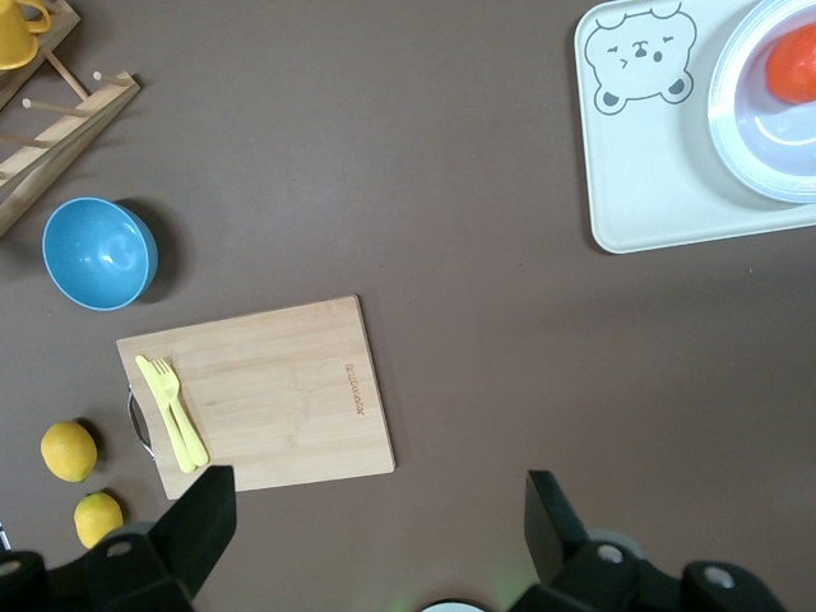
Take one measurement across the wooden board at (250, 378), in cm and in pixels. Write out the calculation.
Real size ~ 23.5 cm
Edge pixels: (240, 318), (270, 486)
Apparent size = sqrt((270 - 240)**2 + (486 - 318)**2) = 171 px
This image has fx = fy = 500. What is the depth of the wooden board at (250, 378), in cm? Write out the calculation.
Distance from the camera = focal length * real size / apparent size = 500 * 23.5 / 171 = 68.7 cm
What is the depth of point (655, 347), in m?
0.595
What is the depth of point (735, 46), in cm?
50.7
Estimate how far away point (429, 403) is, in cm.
63.9
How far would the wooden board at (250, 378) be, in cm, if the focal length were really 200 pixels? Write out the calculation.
Distance from the camera = focal length * real size / apparent size = 200 * 23.5 / 171 = 27.5 cm
